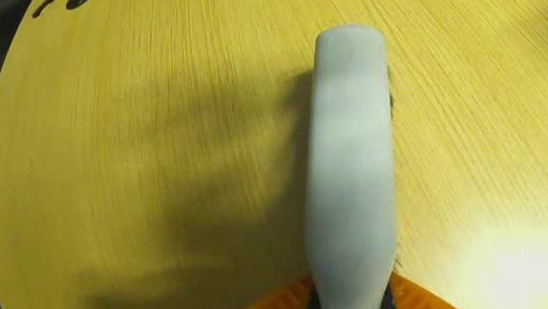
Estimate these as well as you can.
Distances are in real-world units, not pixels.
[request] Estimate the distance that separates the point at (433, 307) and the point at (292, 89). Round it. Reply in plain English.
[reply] The distance is about 15 centimetres.
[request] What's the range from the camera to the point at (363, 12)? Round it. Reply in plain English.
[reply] Somewhere near 20 centimetres.
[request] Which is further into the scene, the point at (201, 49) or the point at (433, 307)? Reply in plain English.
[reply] The point at (201, 49) is farther.
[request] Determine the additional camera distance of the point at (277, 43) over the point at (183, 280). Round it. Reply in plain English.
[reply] Approximately 3 centimetres.
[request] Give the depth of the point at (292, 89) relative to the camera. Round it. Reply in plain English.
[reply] It's roughly 19 centimetres from the lens.
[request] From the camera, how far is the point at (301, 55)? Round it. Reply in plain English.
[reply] The camera is 20 centimetres from the point at (301, 55).
